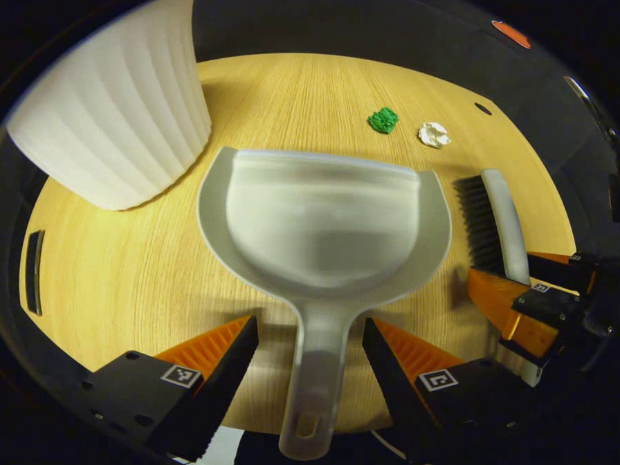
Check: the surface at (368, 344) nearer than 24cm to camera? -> yes
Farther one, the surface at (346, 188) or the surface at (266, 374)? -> the surface at (346, 188)
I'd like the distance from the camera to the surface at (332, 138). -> 23.6cm
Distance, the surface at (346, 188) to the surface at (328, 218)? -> 3.8cm
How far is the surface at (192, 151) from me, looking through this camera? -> 18.1cm
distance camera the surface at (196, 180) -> 20.1cm
